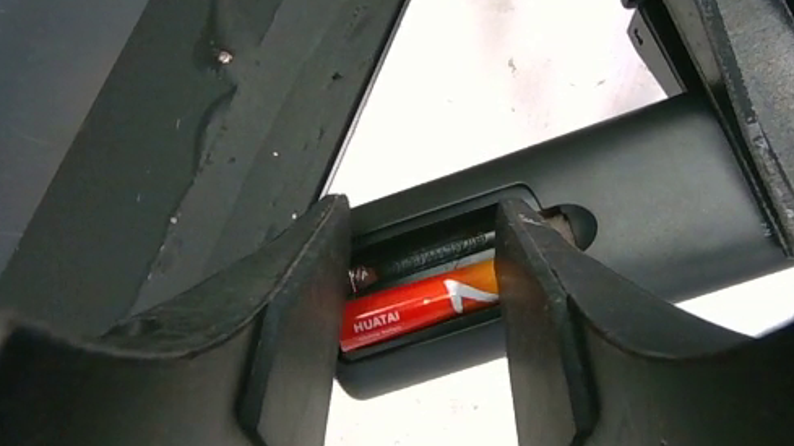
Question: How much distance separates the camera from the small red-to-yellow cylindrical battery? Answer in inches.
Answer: From the lens, the small red-to-yellow cylindrical battery is about 5.8 inches away.

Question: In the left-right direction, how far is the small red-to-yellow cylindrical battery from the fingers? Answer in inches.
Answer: The side-to-side move that centers the gripper on the small red-to-yellow cylindrical battery is 0.4 inches to the left.

